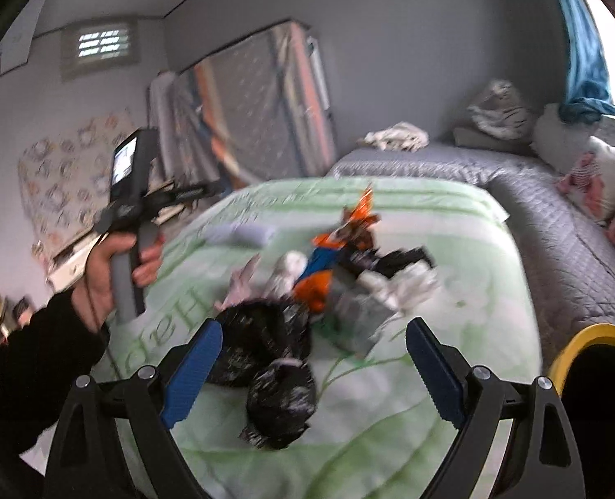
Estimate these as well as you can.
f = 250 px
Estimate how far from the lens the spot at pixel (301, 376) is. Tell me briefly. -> Roughly 0.177 meters.
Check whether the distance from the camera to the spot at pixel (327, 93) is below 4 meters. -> yes
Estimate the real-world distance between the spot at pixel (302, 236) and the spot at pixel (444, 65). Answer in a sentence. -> It comes to 2.112 meters.
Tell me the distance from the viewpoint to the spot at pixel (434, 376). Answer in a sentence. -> I'd estimate 0.078 meters.
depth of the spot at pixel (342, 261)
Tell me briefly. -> Estimated at 0.301 meters.
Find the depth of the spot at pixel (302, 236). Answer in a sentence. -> That's 0.450 meters.
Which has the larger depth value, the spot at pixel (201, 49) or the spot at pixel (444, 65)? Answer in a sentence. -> The more distant is the spot at pixel (201, 49).
